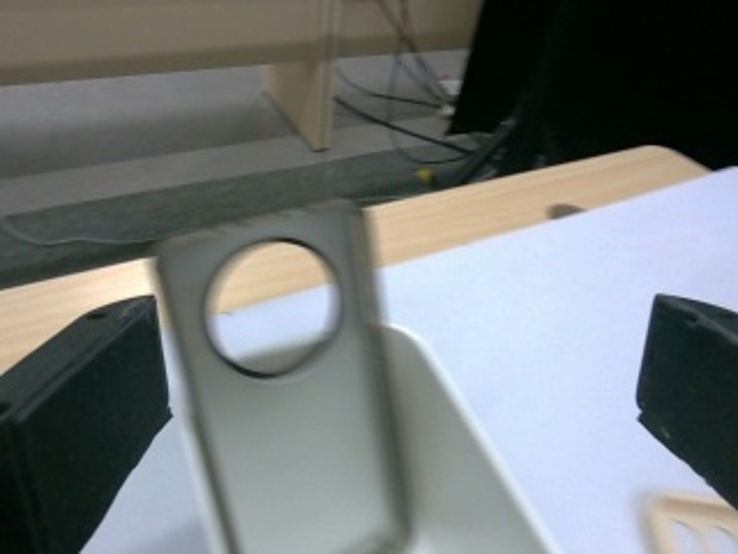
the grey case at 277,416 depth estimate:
18.0 cm
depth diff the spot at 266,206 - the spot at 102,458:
148.4 cm
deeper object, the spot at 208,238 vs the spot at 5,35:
the spot at 5,35
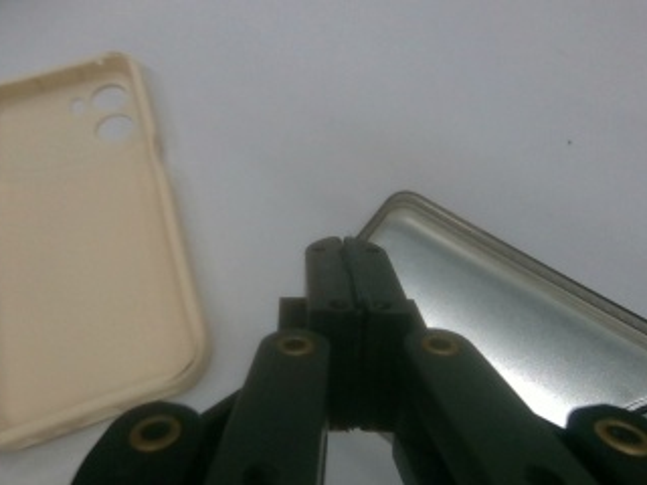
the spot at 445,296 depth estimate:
16.3 cm
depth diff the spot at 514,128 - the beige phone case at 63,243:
2.8 cm
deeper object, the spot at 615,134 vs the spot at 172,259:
the spot at 615,134
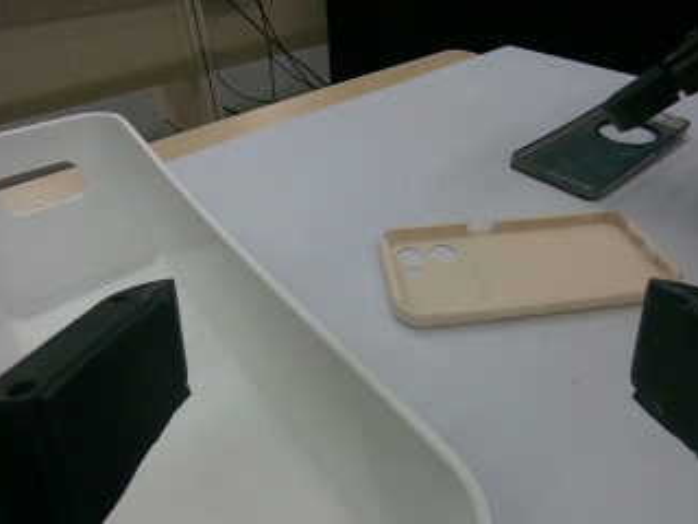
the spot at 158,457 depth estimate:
20.2 cm
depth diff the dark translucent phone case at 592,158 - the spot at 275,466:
18.4 cm
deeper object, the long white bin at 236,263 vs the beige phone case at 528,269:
the beige phone case
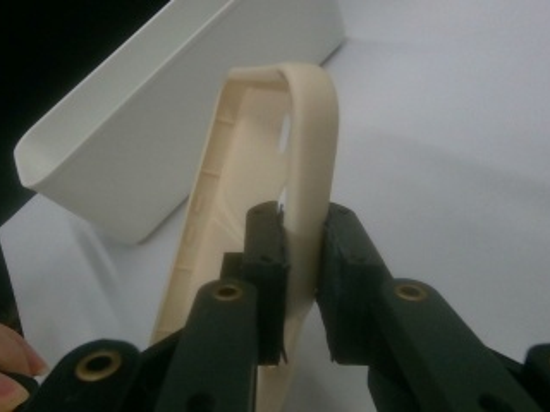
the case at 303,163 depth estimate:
8.5 cm
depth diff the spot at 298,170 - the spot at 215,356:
3.2 cm
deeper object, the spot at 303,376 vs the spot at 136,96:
the spot at 136,96
